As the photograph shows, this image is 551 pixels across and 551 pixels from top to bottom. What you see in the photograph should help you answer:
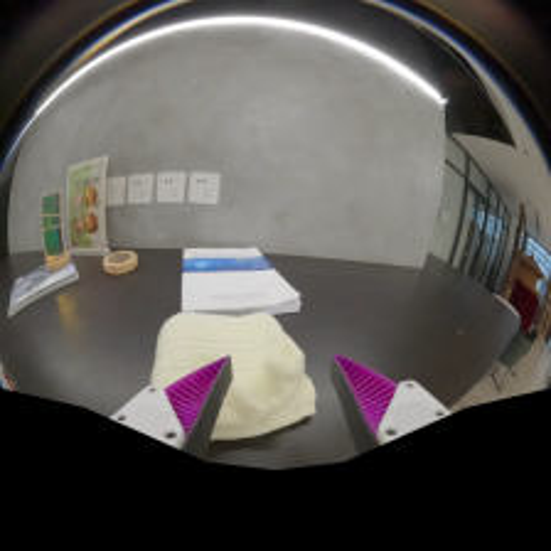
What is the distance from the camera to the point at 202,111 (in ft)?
1.488

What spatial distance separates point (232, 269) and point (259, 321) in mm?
221

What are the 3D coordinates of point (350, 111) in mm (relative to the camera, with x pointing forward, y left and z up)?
(519, -245, 535)

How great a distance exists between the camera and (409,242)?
761 millimetres

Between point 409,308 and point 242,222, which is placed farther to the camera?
point 242,222

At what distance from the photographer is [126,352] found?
9.07 inches

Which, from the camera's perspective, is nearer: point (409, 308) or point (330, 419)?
point (330, 419)

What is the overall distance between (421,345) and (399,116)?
789 mm

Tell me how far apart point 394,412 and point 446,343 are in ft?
1.360

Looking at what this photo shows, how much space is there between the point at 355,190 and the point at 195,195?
19.74 inches

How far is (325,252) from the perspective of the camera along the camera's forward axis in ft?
2.332

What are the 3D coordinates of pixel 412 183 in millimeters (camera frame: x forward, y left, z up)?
(658, -531, 357)

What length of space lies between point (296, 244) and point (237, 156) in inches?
12.96

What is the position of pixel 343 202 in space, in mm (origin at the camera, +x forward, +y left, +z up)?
(651, -219, 234)

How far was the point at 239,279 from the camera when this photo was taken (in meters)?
0.447

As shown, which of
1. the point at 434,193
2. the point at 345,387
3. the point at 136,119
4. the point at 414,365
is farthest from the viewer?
the point at 434,193

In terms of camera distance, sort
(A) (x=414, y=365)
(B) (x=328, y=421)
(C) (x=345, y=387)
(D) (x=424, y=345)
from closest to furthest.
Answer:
(C) (x=345, y=387) < (B) (x=328, y=421) < (A) (x=414, y=365) < (D) (x=424, y=345)

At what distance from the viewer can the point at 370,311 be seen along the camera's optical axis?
0.432m

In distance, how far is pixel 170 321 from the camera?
0.258 metres

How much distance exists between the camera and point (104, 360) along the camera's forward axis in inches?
8.01

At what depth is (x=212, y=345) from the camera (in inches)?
9.30

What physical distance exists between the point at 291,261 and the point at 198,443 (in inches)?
23.27

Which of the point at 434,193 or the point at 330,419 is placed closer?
the point at 330,419
